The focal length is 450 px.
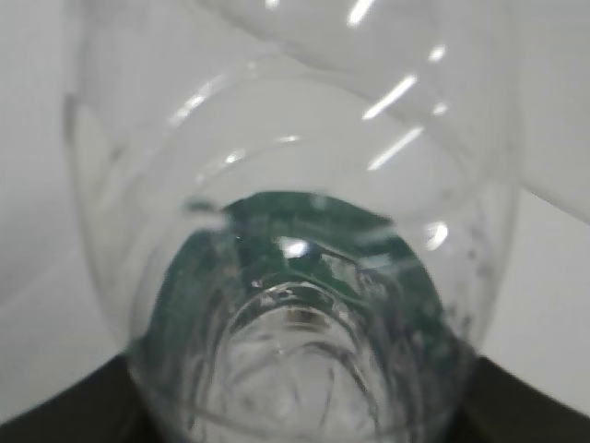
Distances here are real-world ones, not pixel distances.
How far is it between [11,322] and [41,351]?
0.027 meters

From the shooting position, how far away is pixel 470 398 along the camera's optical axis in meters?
0.070

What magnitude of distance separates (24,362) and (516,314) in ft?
1.222

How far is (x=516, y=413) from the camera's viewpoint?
65 mm

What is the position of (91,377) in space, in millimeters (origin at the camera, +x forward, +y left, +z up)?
(75, 34, -28)

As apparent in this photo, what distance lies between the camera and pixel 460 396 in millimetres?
72

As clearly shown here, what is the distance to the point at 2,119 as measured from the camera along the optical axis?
350 millimetres

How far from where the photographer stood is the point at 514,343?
37.5cm

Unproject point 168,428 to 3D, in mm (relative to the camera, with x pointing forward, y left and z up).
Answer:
(82, 23, -40)

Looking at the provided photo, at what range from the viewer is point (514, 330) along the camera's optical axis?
382mm

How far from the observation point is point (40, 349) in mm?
276

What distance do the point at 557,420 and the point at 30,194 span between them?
367 mm

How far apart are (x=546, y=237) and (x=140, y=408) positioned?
470 mm

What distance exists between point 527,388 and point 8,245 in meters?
0.334

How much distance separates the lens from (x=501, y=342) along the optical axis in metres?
0.371

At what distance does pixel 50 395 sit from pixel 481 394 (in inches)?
10.57

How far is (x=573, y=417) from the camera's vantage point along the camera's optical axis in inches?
2.46

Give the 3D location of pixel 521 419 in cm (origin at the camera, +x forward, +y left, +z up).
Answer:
(6.3, -3.1, -3.0)
